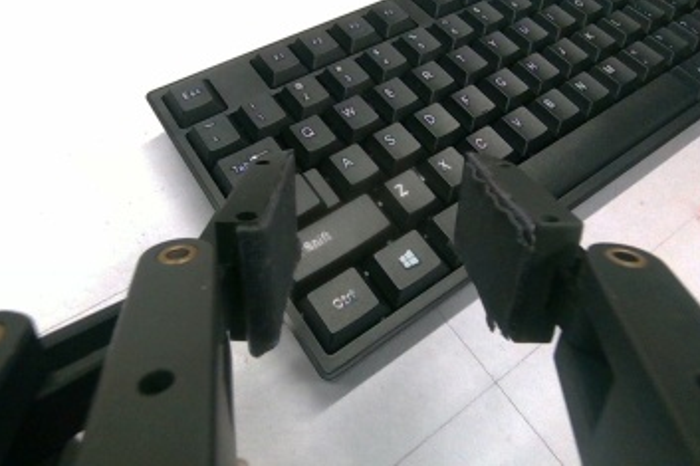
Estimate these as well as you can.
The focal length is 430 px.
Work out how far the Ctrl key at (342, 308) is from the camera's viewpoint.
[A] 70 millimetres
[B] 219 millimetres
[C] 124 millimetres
C

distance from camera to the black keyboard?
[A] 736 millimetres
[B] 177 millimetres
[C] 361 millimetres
B

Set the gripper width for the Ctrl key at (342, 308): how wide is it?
20 millimetres.

